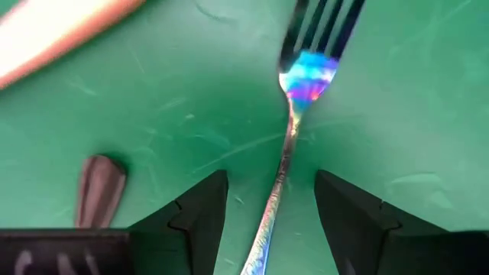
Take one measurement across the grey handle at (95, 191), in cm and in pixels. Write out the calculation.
Actual span ≈ 1.9 cm
Endpoints: (79, 190), (121, 195)
Span in the image = √((121 − 79)² + (195 − 190)²) = 42 px
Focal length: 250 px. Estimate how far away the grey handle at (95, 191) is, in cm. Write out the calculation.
Depth = focal length × actual span ÷ span in the image = 250 × 1.9 ÷ 42 = 11.3 cm
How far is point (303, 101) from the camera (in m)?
0.103
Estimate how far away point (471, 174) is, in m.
0.113
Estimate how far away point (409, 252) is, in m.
0.052
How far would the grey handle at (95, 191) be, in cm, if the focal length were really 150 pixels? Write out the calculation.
Depth = focal length × actual span ÷ span in the image = 150 × 1.9 ÷ 42 = 6.8 cm
